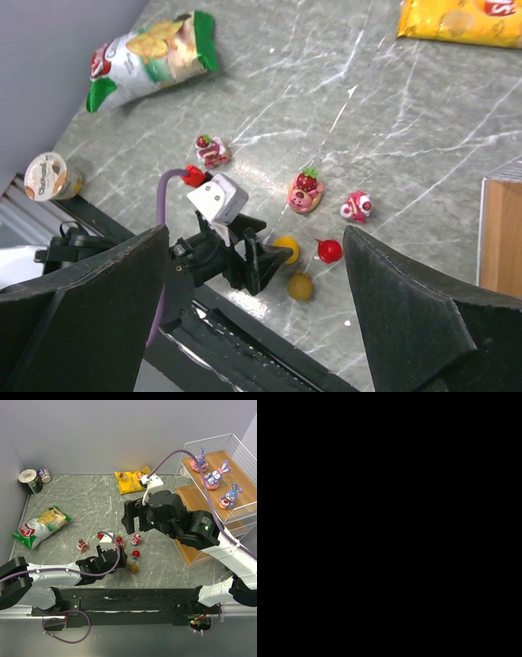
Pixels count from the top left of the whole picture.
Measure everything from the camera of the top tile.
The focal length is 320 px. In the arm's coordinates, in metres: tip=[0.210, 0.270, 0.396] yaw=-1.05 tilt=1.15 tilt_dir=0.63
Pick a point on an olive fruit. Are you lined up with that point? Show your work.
Olive fruit: at (301, 286)
Where the gripper would land if lowered straight down: (321, 267)
Error right in the image ~ -0.025 m
Error up in the image ~ -0.028 m
Image right, in the arm's axes = (cos(yaw), sin(yaw)) = (cos(-1.05), sin(-1.05)) = (0.498, -0.867)
Image up, in the arm's axes = (-sin(yaw), cos(yaw)) = (0.867, 0.498)
Move = error right * image right + error up * image up = -0.025 * (0.498, -0.867) + (-0.028) * (0.867, 0.498) = (-0.037, 0.008) m
New position = tip + move = (0.210, 0.270) + (-0.037, 0.008) = (0.173, 0.278) m
Distance to move = sqrt((-0.037)**2 + 0.008**2) = 0.038 m
Lined up (within 0.02 m)? 0.038 >= 0.02, so no
